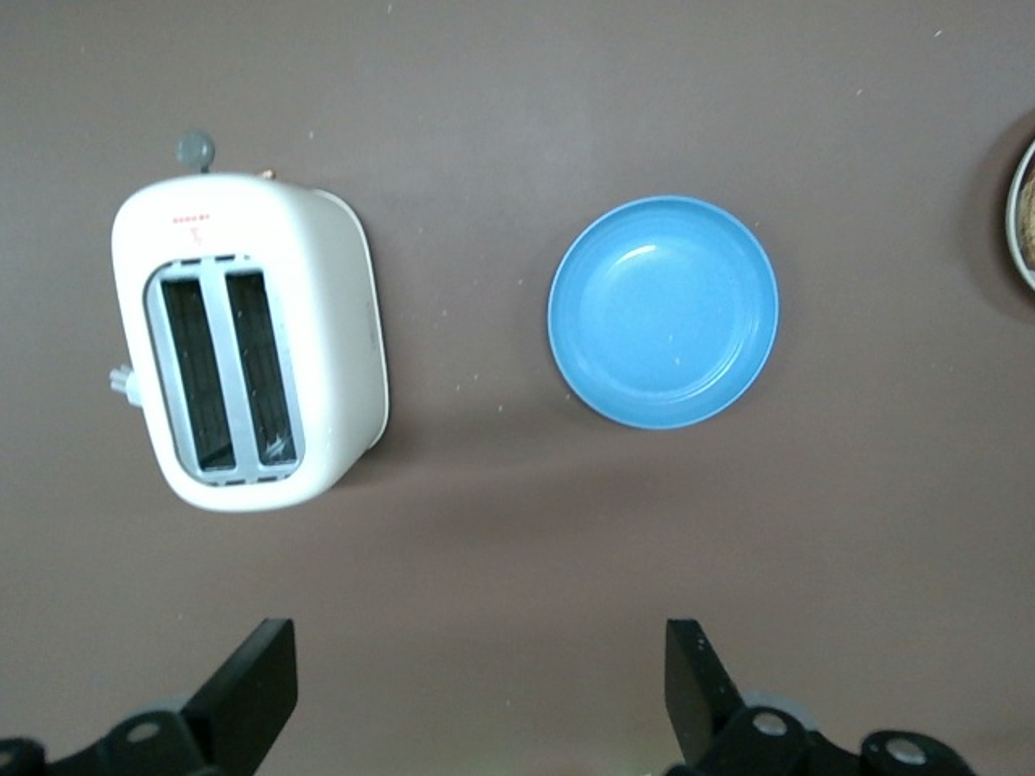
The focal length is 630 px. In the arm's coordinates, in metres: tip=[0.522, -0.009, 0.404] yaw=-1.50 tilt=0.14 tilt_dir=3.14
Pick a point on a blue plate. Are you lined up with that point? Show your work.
Blue plate: at (663, 314)
Spot straight below the gripper: (515, 360)
Gap right in the image ≈ 0.131 m
Gap up in the image ≈ 0.040 m
Image right, in the arm's axes = (cos(yaw), sin(yaw)) = (cos(-1.50), sin(-1.50)) = (0.071, -0.997)
Image up, in the arm's axes = (-sin(yaw), cos(yaw)) = (0.997, 0.071)
Move = gap right * image right + gap up * image up = 0.131 * (0.071, -0.997) + 0.040 * (0.997, 0.071) = (0.049, -0.128) m
New position = tip + move = (0.522, -0.009) + (0.049, -0.128) = (0.571, -0.137) m
Distance to move = sqrt(0.049^2 + (-0.128)^2) = 0.137 m
Lined up (within 0.02 m)? 0.137 >= 0.02, so no
